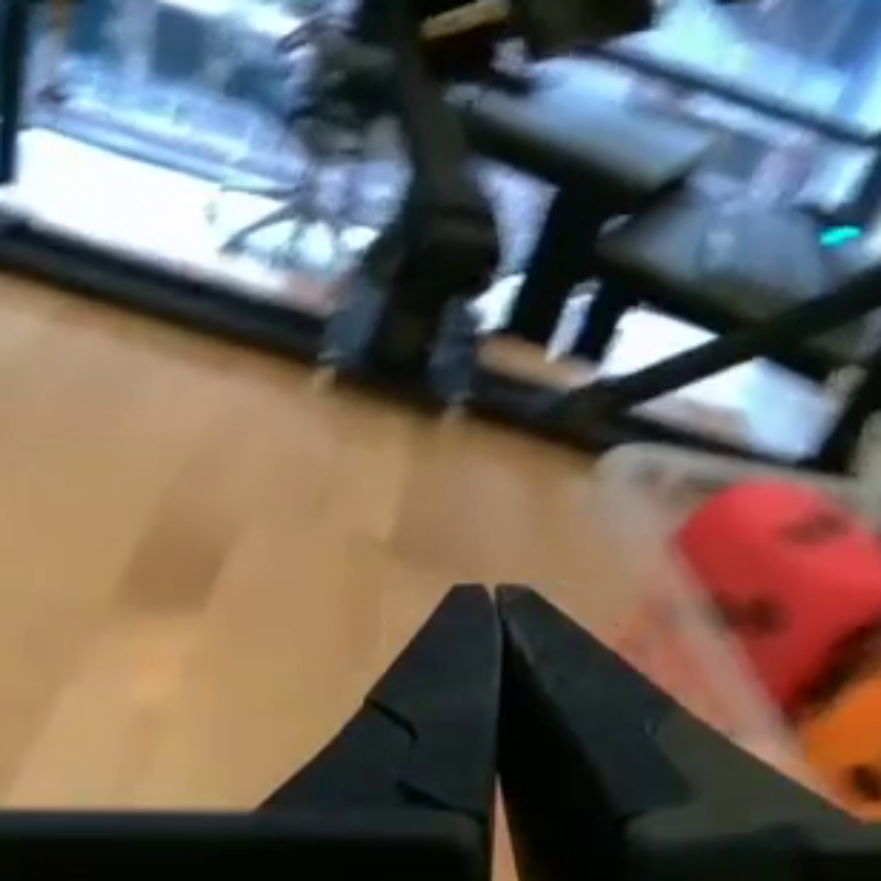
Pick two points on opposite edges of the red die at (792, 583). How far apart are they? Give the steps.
True size ≈ 8.4 cm
Edge pixels: (709, 498), (849, 642)
Size in the image = √((849 - 709)² + (642 - 498)²) = 201 px
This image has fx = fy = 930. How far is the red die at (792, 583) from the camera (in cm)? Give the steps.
Distance from the camera = focal length · true size / size in the image = 930 · 8.4 / 201 = 38.9 cm
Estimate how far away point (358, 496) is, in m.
0.665
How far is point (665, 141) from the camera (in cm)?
152.4
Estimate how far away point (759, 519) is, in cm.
40.8
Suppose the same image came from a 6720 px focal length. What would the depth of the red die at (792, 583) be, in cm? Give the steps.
Distance from the camera = focal length · true size / size in the image = 6720 · 8.4 / 201 = 280.8 cm
